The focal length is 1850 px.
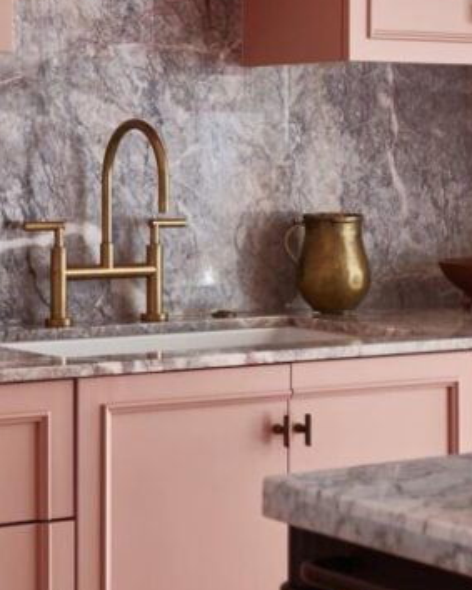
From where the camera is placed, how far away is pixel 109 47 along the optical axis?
3.60 meters

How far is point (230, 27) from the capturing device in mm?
3754

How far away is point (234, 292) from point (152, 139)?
431mm

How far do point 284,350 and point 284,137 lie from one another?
843 millimetres

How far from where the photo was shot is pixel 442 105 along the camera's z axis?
4.07 m

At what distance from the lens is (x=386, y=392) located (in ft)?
10.7

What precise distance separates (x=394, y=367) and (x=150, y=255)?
587 millimetres

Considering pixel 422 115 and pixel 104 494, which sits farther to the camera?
pixel 422 115

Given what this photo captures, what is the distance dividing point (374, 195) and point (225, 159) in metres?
0.38

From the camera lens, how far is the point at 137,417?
298 centimetres

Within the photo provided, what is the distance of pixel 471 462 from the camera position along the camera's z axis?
6.87 ft

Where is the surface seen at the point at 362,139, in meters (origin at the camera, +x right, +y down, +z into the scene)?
(0.27, -0.33, 3.95)

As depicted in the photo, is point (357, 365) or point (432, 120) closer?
point (357, 365)

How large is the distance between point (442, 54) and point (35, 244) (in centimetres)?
88

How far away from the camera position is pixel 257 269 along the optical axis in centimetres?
382

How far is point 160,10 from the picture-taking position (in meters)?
3.66

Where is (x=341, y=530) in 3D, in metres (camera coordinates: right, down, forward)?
(0.11, 0.24, 1.90)

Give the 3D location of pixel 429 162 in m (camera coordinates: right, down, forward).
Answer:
(0.42, -0.29, 4.05)

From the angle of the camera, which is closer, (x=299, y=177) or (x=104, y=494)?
(x=104, y=494)

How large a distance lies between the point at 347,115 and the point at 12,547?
1434 mm

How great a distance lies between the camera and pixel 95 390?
2.92 m
